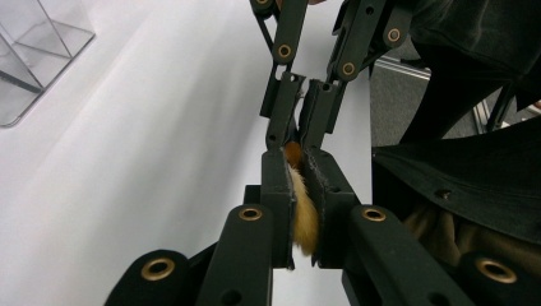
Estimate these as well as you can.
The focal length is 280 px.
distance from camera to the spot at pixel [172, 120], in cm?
24.8 centimetres
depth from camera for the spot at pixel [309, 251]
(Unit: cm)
8.2 centimetres
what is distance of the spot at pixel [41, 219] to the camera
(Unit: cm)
19.2 centimetres
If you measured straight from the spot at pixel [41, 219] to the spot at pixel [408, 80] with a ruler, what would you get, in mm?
1380 millimetres
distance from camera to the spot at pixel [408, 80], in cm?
125.8 centimetres
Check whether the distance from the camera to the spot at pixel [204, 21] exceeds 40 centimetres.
no
